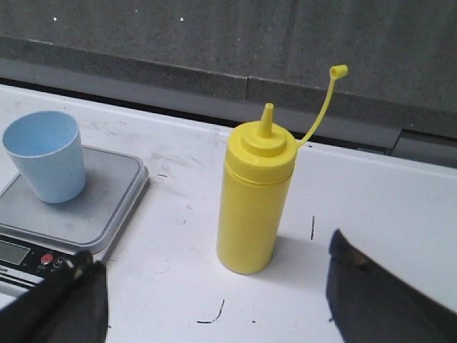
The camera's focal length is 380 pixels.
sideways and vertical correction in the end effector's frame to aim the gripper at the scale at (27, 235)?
19.9 cm to the left and 14.0 cm down
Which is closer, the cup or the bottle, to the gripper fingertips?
The bottle
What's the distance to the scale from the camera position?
Approx. 41.5 cm
